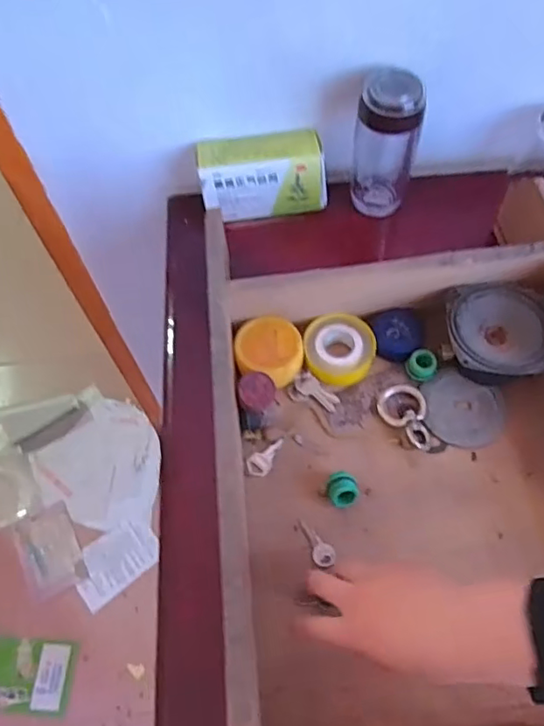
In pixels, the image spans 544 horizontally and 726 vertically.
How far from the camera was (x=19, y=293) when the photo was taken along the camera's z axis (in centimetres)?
190.9

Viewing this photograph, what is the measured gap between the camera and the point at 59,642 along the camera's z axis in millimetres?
1355

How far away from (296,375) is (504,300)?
222 mm

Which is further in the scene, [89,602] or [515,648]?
[89,602]

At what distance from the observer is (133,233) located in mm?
879

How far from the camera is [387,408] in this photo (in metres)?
0.58

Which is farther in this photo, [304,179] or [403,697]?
[304,179]

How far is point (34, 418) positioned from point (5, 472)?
6.48 inches

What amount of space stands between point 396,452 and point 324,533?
0.11 metres

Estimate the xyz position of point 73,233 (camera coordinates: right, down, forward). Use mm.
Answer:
(-291, -189, 842)

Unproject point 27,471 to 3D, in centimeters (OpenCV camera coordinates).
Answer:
(-67.1, 29.9, 157.8)

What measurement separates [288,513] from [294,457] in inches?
2.21

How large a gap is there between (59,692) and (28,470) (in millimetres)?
561

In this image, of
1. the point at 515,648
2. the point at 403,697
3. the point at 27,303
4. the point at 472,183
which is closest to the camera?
the point at 515,648

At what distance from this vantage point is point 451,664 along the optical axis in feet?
1.19

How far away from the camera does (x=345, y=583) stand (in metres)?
0.42

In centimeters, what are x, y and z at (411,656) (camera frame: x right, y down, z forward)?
(9.1, 19.2, 37.6)

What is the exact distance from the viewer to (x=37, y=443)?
1.61m

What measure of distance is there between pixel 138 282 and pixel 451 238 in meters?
0.51

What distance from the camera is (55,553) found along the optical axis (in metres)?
1.46

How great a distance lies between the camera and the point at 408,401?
0.58 m

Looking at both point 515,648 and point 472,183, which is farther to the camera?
point 472,183

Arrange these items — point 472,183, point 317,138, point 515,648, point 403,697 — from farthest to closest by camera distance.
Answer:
point 472,183 > point 317,138 > point 403,697 > point 515,648
